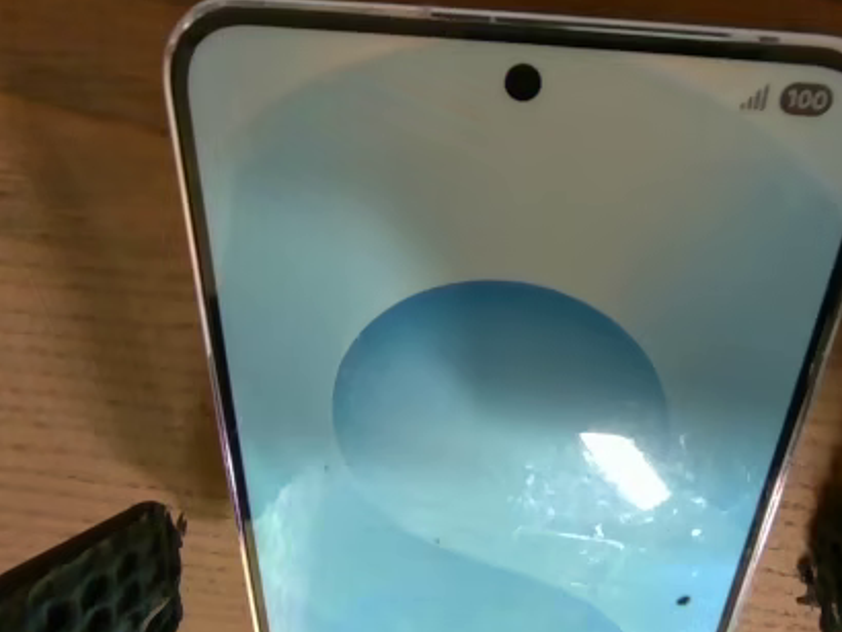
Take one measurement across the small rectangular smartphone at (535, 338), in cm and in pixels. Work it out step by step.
Physical size ≈ 7.4 cm
Edges: (206, 338), (830, 338)
Size in the image = 830 − 206 = 624 px
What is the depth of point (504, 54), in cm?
6.4
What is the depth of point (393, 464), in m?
0.09
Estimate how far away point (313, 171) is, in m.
0.07
